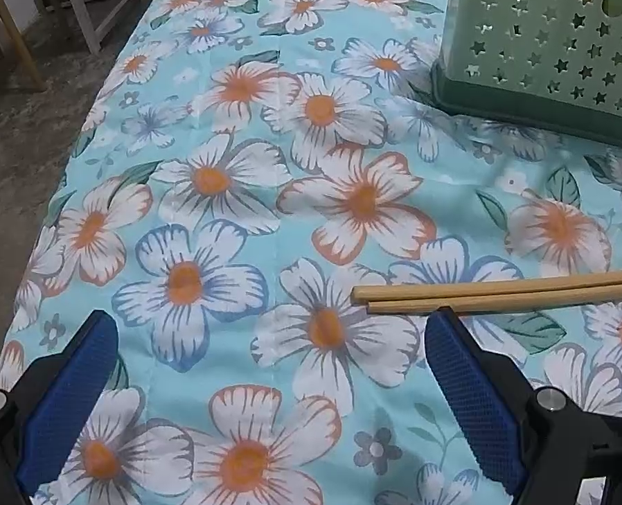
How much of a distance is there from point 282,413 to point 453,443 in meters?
0.068

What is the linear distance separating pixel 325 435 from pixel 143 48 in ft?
1.038

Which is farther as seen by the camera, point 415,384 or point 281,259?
point 281,259

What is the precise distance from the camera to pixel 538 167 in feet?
0.720

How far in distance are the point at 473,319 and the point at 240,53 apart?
222mm

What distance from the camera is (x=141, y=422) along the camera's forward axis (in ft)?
0.500

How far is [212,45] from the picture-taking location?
0.905 feet

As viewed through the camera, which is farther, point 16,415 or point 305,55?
point 305,55

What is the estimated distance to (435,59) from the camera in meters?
0.265

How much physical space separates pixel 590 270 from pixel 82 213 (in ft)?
0.879

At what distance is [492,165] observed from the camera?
220 millimetres

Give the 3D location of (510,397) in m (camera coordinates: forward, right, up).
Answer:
(0.080, 0.042, -0.031)

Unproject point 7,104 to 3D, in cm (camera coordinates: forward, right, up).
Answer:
(104.0, -96.2, 44.6)

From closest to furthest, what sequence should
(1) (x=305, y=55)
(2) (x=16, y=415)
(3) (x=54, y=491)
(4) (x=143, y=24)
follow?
(2) (x=16, y=415), (3) (x=54, y=491), (1) (x=305, y=55), (4) (x=143, y=24)

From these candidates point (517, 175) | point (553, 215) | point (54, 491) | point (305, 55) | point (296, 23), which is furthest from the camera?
point (296, 23)

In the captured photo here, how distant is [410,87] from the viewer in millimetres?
250

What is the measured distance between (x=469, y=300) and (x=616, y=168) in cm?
15.5

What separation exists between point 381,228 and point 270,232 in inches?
2.05

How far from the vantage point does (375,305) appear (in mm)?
176

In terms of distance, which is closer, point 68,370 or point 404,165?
point 68,370

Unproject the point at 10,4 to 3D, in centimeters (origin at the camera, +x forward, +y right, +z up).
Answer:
(119.0, -122.0, 98.3)

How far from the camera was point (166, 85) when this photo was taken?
0.263 metres

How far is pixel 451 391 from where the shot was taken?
10.4cm
